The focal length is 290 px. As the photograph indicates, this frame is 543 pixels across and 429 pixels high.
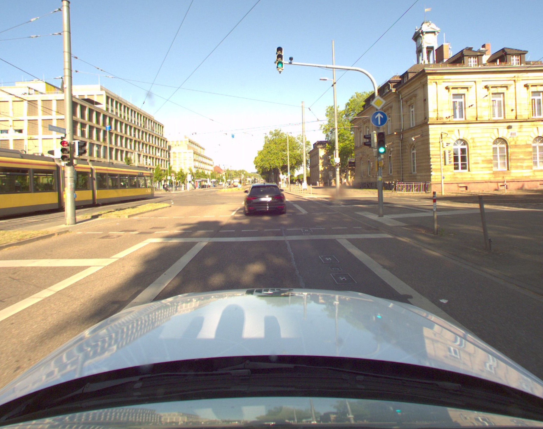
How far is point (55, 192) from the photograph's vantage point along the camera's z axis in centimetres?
1691

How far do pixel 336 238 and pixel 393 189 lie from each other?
2533cm

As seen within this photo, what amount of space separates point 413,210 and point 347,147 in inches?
2024

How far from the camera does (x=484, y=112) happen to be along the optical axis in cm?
2437

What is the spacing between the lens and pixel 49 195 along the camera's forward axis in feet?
53.9

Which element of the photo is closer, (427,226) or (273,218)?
(427,226)

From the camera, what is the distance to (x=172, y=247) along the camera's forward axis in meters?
6.96

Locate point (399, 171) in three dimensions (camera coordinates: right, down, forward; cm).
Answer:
(1302, -444, 2984)

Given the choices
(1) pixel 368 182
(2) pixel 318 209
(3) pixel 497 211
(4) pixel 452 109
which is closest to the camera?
(3) pixel 497 211

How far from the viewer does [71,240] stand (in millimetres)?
8142

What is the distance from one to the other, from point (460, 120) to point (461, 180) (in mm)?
4913

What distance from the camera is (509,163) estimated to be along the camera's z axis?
81.9ft

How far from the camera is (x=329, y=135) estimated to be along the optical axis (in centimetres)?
6951

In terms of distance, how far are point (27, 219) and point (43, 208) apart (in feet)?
7.82

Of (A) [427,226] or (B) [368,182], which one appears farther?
(B) [368,182]

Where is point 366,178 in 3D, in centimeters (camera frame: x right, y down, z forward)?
(1263, -486, 3921)

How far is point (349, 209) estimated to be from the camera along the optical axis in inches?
552

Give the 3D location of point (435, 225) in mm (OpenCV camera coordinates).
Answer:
(4878, 288, 8969)

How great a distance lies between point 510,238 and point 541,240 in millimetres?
512

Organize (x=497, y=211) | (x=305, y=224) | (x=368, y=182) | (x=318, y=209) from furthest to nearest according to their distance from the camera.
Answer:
(x=368, y=182) > (x=318, y=209) > (x=497, y=211) > (x=305, y=224)

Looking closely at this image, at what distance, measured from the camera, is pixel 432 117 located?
2418 cm

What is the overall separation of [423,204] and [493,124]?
52.0 feet

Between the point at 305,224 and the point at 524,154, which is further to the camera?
the point at 524,154
